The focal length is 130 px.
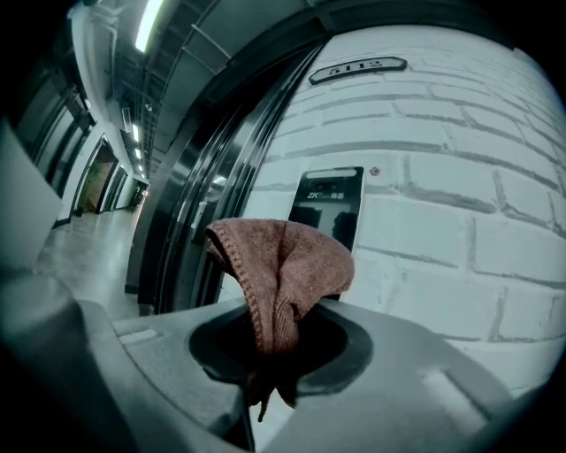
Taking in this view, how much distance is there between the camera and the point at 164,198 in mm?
1425

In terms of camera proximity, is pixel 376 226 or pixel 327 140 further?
pixel 327 140

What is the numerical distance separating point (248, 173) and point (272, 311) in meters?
0.231

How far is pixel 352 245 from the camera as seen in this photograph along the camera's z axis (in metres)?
0.102

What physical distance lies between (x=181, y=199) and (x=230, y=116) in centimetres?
90.8

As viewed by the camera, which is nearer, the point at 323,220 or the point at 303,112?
the point at 323,220

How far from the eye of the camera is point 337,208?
0.118m

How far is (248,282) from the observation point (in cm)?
6.3

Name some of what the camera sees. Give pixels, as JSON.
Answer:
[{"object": "small number plate", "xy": [359, 68]}]

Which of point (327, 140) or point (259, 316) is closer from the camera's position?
point (259, 316)

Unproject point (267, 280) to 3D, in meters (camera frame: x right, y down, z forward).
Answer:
(-0.009, 0.031, 0.072)

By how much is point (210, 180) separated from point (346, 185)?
3.431 ft

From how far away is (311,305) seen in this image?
72 millimetres

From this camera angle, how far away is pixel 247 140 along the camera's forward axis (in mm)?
237

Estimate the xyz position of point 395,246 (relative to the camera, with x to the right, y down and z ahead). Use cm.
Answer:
(10.4, 1.9, 10.2)

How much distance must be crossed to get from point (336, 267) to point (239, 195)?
20.2cm

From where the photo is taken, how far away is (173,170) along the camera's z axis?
1477 mm

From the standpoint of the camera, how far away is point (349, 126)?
0.166 meters
